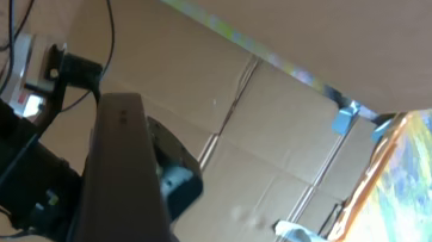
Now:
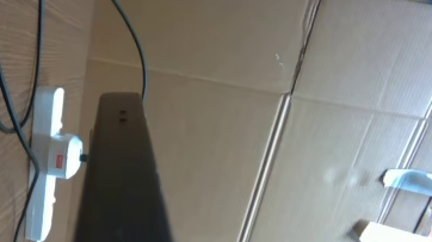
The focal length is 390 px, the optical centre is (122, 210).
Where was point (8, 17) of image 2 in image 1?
out of view
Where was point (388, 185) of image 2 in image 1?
[278, 233]
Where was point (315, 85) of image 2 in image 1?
[239, 134]
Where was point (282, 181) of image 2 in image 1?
[196, 208]
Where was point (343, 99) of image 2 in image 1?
[257, 152]
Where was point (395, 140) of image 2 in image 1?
[289, 196]
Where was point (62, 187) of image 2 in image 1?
hidden
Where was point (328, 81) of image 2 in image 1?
[249, 134]
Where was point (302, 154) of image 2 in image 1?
[217, 188]
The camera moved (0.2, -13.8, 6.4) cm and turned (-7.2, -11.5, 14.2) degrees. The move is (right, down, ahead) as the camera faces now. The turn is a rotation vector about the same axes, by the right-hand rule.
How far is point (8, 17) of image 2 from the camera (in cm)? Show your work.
Same point in image 1: out of view, so can't triangulate
Depth: about 33.6 cm
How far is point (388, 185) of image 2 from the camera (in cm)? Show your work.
Same point in image 1: (278, 233)
Lens distortion: small
Corrected for the turn = (278, 233) rotated by (7.2, 11.5, -14.2) degrees = (374, 130)
Parallax in y = 130 - 185 = -55 px
Pixels from centre = 130 - 210 = -80 px
Depth = (focal length * move down - pixels from centre * move ahead) / parallax = (390 * (-13.8) - (-80) * 6.4) / (-55) = (-5382 - (-512)) / (-55) = -4870 / (-55) = 88.5 cm
